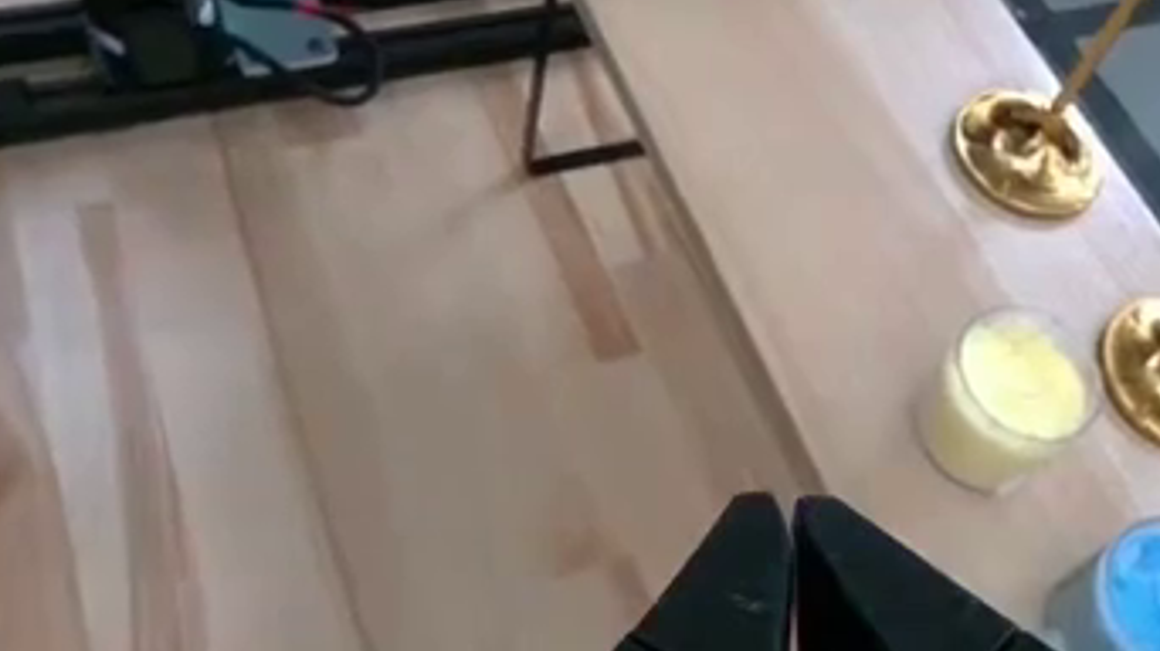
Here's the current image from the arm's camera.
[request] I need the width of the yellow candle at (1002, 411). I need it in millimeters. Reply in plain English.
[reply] A grasp on the yellow candle at (1002, 411) requires a jaw opening of about 63 mm.
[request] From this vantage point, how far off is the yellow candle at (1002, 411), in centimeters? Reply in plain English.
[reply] From the lens, the yellow candle at (1002, 411) is about 35.6 cm away.
